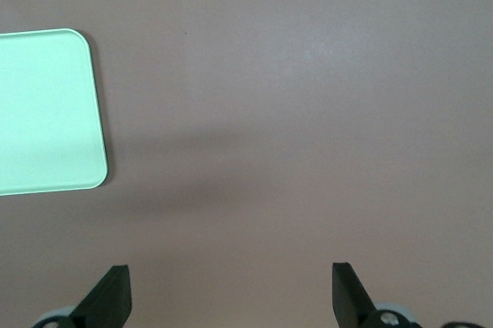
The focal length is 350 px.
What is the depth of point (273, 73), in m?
0.562
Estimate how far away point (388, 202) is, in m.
0.600
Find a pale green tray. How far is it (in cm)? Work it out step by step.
Position in the image: (35, 142)
Opposite edges: (25, 31), (38, 191)
Size in pixels = √((38 − 25)² + (191 − 31)²) = 161 px
Real size ≈ 26.9 cm
Distance from the camera = focal length × real size ÷ size in pixels = 350 × 26.9 ÷ 161 = 58.5 cm
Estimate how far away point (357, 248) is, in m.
0.615
